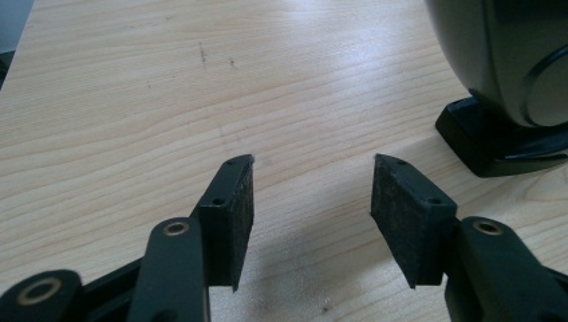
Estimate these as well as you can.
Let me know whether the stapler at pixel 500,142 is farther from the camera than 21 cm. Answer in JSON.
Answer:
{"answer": false}
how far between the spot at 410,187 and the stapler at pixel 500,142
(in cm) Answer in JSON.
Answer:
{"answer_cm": 10.6}
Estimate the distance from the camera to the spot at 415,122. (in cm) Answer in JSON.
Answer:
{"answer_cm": 18.2}
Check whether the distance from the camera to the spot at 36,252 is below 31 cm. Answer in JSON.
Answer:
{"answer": true}
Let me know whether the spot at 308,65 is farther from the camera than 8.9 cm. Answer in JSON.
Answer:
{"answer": true}
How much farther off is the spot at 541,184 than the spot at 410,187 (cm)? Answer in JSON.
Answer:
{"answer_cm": 7.2}
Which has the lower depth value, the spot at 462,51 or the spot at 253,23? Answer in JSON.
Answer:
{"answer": "spot at 462,51"}
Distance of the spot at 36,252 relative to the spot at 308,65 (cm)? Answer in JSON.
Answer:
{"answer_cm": 20.0}
